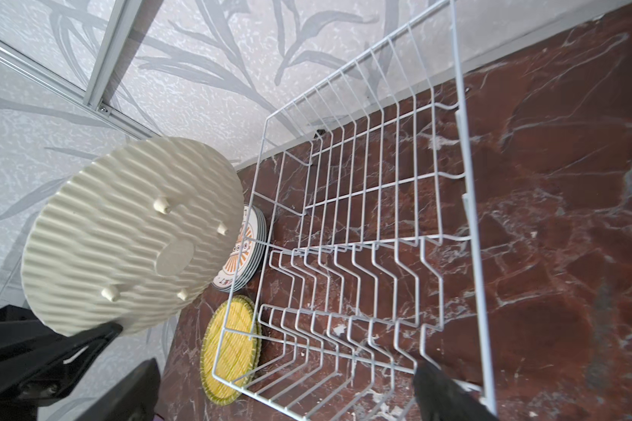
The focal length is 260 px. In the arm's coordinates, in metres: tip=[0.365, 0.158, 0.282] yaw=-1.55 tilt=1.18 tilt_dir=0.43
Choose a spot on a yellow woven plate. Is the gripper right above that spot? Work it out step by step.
Yellow woven plate: pixel (240, 350)
Spot straight below the gripper: (470, 387)
Error right in the image: about -0.362 m
Error up in the image: about 0.059 m
Image right, in the arm's axes = (cos(yaw), sin(yaw)) = (cos(-1.55), sin(-1.55)) = (0.021, -1.000)
Image up, in the arm's axes = (-sin(yaw), cos(yaw)) = (1.000, 0.021)
Move = error right * image right + error up * image up = -0.362 * (0.021, -1.000) + 0.059 * (1.000, 0.021) = (0.051, 0.363) m
New position = tip + move = (0.365, 0.158) + (0.051, 0.363) = (0.416, 0.521) m
Distance to move = sqrt(0.051^2 + 0.363^2) = 0.367 m
Lined up (within 0.02 m)? 0.367 >= 0.02, so no
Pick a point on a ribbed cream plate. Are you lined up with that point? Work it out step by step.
Ribbed cream plate: pixel (103, 241)
Spot straight below the gripper: (470, 387)
Error right in the image: about -0.113 m
Error up in the image: about 0.070 m
Image right, in the arm's axes = (cos(yaw), sin(yaw)) = (cos(-1.55), sin(-1.55)) = (0.021, -1.000)
Image up, in the arm's axes = (-sin(yaw), cos(yaw)) = (1.000, 0.021)
Move = error right * image right + error up * image up = -0.113 * (0.021, -1.000) + 0.070 * (1.000, 0.021) = (0.068, 0.114) m
New position = tip + move = (0.365, 0.158) + (0.068, 0.114) = (0.433, 0.272) m
Distance to move = sqrt(0.068^2 + 0.114^2) = 0.133 m
Lined up (within 0.02 m)? 0.133 >= 0.02, so no
